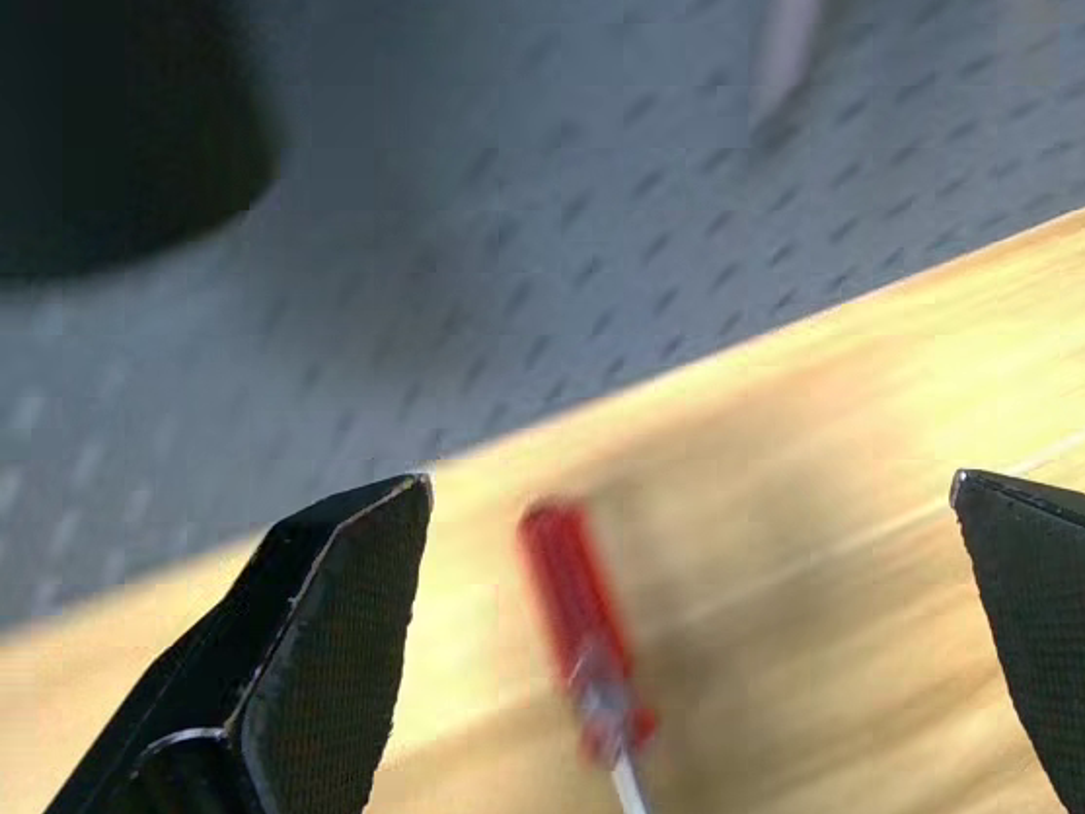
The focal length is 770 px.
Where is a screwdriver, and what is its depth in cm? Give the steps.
Position in the image: (577, 612)
Opposite edges: (574, 711), (633, 691)
Size in pixels = √((633 − 574)² + (711 − 691)²) = 62 px
True size ≈ 1.9 cm
Distance from the camera = focal length × true size ÷ size in pixels = 770 × 1.9 ÷ 62 = 23.6 cm
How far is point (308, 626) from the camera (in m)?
0.068
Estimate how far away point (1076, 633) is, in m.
0.077
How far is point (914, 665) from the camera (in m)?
0.224
